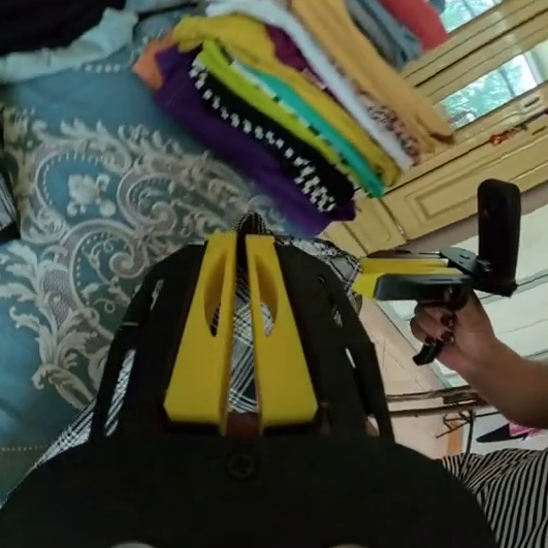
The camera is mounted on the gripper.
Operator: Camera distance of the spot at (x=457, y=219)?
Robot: around 1859 mm
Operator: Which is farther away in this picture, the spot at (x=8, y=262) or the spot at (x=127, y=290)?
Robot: the spot at (x=127, y=290)
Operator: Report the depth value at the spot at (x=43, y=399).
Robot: around 243 mm
